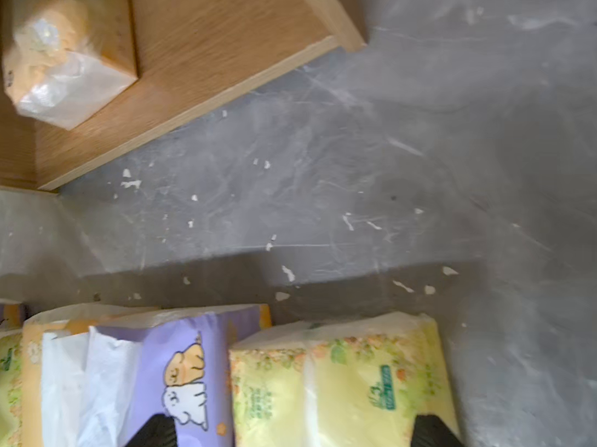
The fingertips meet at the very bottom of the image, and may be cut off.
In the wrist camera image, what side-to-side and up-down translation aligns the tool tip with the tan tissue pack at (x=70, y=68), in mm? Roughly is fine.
left 147mm, up 65mm
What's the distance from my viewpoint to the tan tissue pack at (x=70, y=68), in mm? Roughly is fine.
244mm
